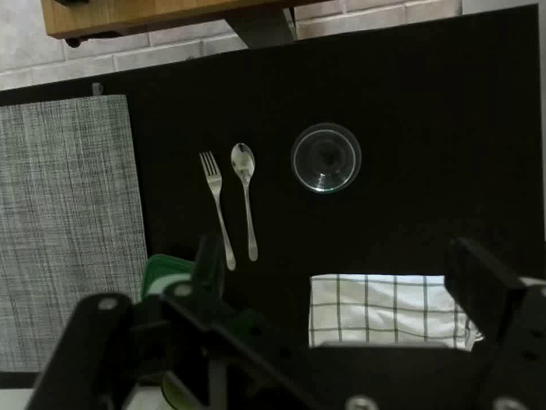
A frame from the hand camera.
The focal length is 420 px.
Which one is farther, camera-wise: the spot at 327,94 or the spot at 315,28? I think the spot at 315,28.
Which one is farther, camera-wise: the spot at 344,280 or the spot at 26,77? I think the spot at 26,77.
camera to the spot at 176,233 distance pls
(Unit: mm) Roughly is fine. Roughly 633 mm.
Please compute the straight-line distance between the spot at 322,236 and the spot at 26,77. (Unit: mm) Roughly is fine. Estimated: 1341 mm.
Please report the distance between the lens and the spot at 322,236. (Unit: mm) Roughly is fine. Close to 602 mm.
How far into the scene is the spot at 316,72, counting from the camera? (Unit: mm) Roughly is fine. 567 mm.
